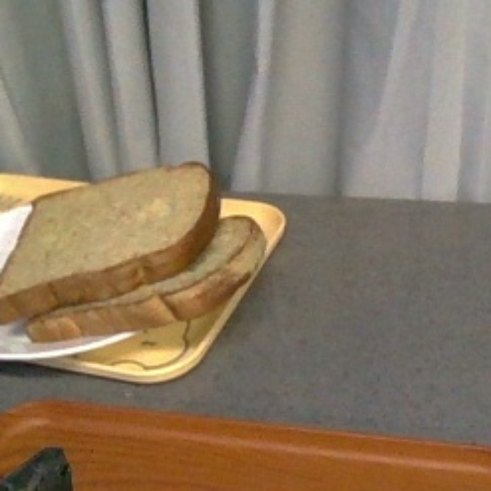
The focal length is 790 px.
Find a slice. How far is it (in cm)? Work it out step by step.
Location: (106, 237)
Endpoints: (4, 265), (218, 210)
Size in pixels = √((218 - 4)² + (265 - 210)²) = 221 px
Real size ≈ 14.2 cm
Depth = focal length × real size / size in pixels = 790 × 14.2 / 221 = 50.8 cm
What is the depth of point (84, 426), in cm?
45.8
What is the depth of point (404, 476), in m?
0.423
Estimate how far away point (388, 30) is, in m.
0.590
